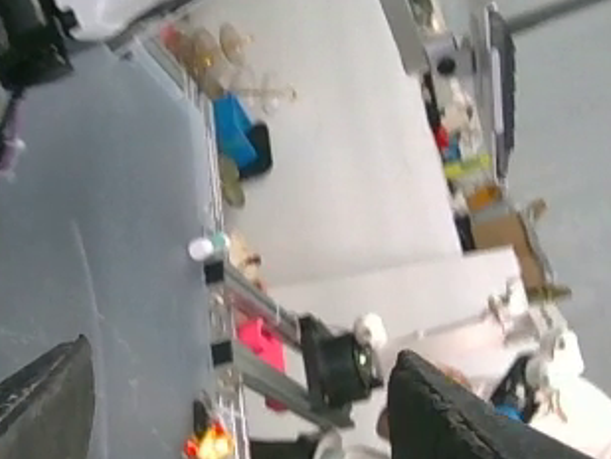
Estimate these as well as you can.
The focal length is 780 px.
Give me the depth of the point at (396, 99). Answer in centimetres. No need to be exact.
That's 257 cm.

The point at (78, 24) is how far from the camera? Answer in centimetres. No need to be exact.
52 cm, roughly.

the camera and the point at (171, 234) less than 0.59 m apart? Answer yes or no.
no

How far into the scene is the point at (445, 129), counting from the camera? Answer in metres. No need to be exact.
I'd say 2.55 m.

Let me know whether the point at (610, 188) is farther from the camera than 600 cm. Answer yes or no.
no

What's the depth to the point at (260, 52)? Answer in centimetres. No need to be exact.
About 282 cm from the camera.

